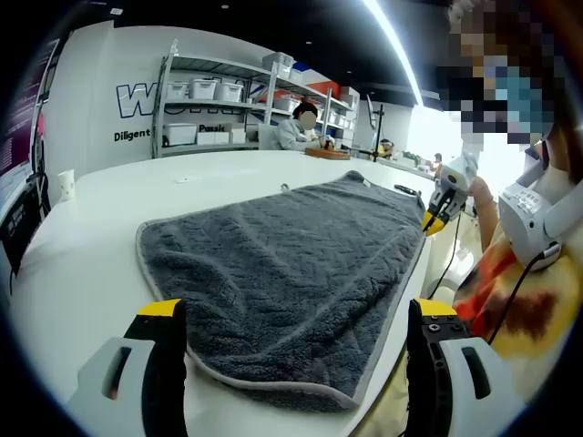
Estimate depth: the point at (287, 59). 2.342 m
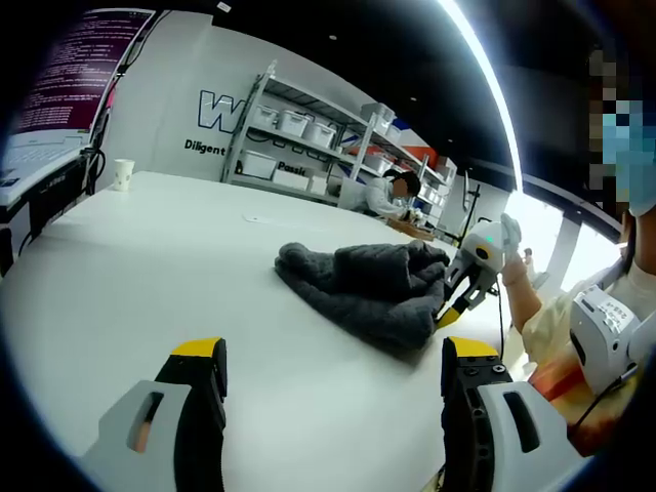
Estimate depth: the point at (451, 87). 2.079 m
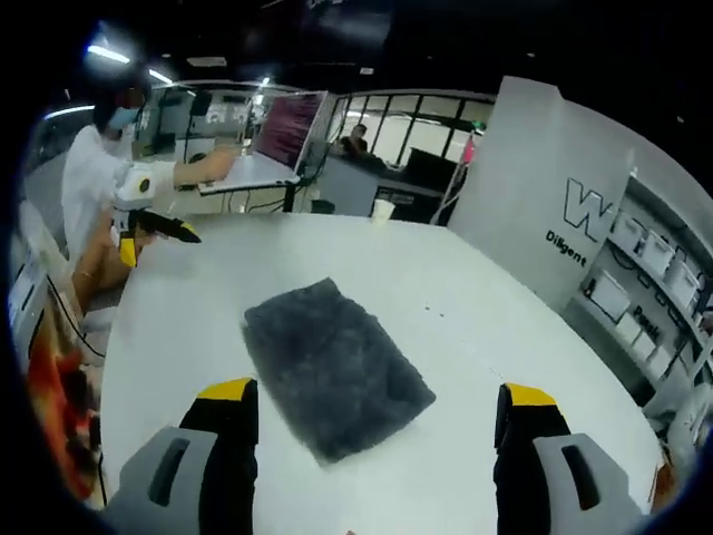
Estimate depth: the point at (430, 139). 3.357 m
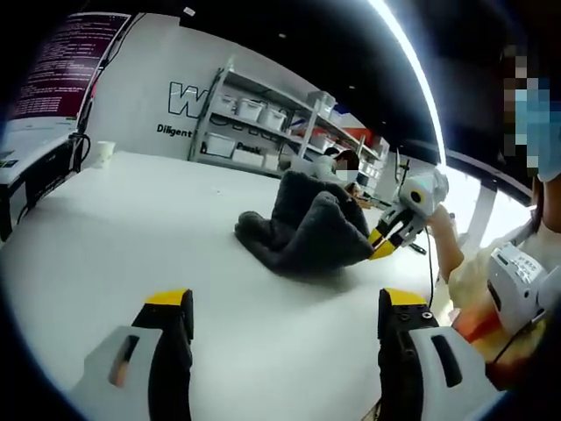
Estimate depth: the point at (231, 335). 0.134 m
